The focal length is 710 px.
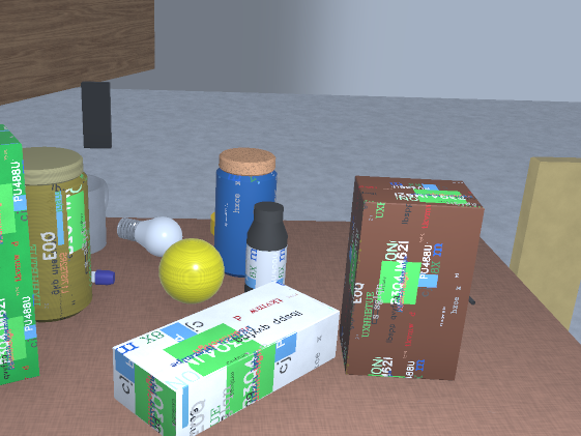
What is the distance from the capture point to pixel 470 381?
630mm

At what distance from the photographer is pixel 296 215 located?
9.399 ft

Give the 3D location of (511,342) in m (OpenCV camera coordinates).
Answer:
(0.211, 0.119, 0.699)

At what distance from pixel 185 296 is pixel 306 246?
0.226 metres

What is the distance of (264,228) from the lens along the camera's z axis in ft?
2.336

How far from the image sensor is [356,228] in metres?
0.602

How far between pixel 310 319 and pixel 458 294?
0.124 meters

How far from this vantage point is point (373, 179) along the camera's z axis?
2.042ft

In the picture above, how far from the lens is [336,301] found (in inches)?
29.58

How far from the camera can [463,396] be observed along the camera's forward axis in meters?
0.608

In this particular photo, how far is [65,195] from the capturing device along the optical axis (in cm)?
63.1

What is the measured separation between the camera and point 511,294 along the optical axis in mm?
796

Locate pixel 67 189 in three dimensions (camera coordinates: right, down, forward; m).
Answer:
(-0.201, -0.026, 0.631)

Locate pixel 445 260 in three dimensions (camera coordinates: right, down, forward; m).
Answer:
(0.125, 0.034, 0.586)
